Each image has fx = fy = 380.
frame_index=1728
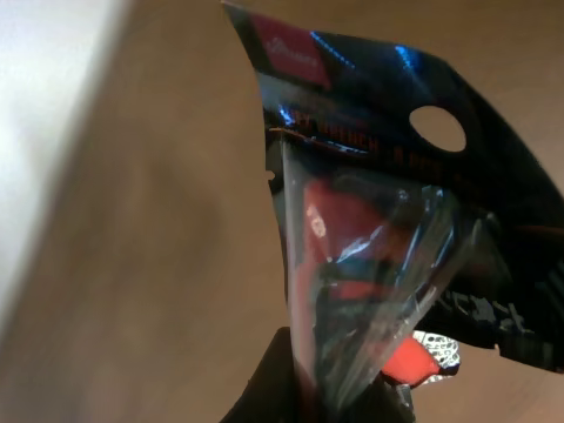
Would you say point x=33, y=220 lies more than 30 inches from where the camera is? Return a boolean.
false

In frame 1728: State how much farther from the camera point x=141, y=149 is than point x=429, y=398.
3.3 inches

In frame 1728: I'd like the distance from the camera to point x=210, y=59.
12.4 inches

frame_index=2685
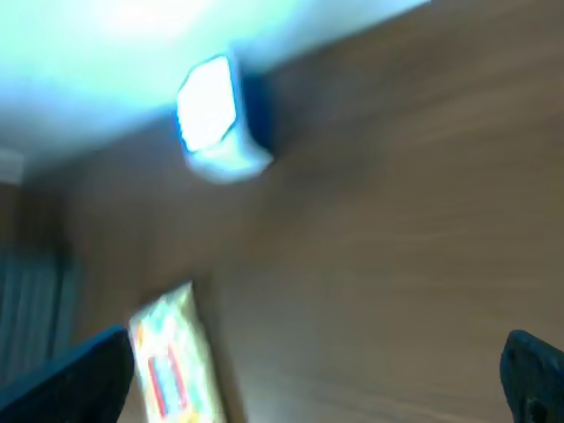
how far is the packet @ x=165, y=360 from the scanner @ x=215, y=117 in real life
11.7 inches

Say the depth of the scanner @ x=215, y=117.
17.2 inches

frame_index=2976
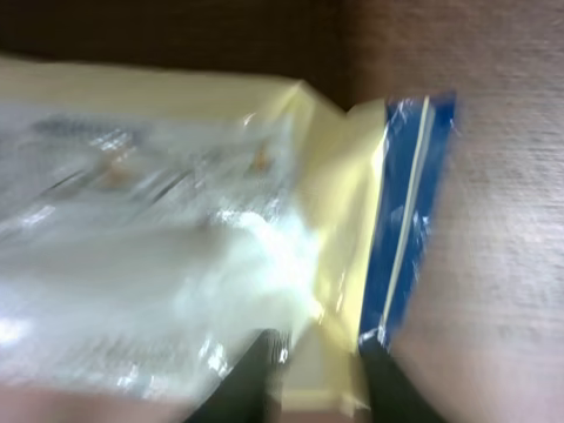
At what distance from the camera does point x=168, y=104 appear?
3.8 inches

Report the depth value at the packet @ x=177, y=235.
4.5 inches

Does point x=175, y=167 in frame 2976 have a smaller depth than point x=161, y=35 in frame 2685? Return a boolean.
true

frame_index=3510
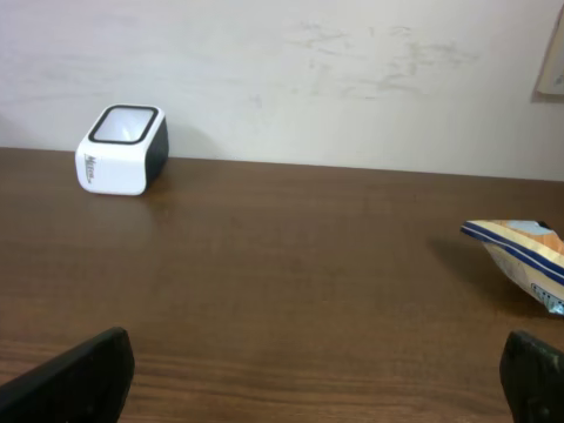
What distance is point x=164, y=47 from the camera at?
22.5 inches

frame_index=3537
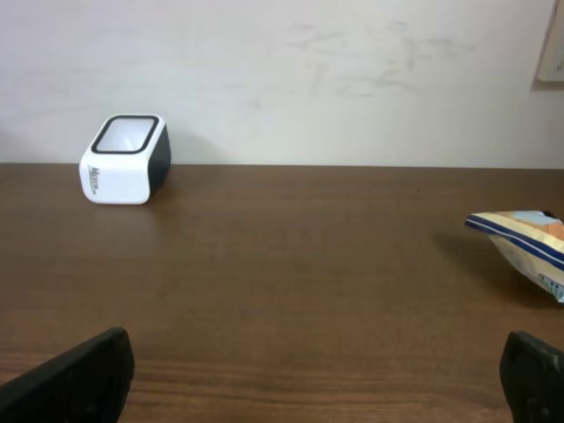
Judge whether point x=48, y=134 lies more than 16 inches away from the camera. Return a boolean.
true

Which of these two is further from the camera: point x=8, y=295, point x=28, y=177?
point x=28, y=177

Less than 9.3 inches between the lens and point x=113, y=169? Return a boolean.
false

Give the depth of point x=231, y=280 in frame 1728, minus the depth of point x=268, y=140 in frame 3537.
-12.5 inches

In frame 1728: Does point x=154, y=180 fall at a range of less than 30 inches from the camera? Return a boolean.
true

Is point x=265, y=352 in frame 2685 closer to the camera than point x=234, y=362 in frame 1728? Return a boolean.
false

